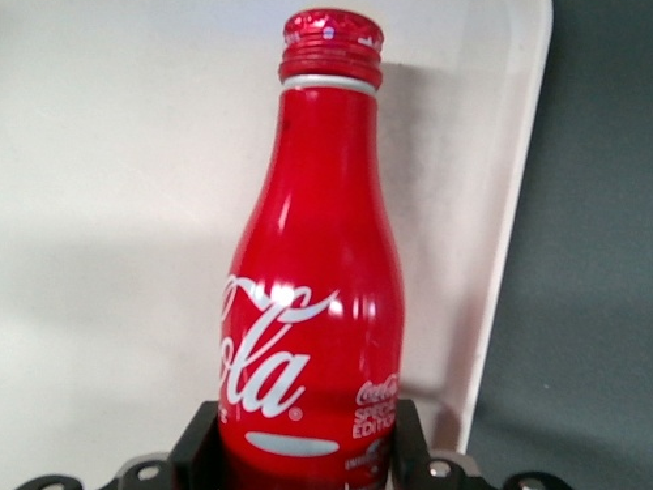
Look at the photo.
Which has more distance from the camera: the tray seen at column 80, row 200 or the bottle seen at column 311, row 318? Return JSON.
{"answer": "tray"}

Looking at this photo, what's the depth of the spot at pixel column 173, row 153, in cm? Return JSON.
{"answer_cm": 18.6}

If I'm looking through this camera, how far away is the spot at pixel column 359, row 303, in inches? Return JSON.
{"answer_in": 4.7}

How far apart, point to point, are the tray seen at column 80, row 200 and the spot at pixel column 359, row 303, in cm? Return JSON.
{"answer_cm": 12.9}

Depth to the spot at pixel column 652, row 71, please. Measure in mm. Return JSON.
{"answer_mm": 158}

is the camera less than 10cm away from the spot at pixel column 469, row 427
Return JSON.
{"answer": false}

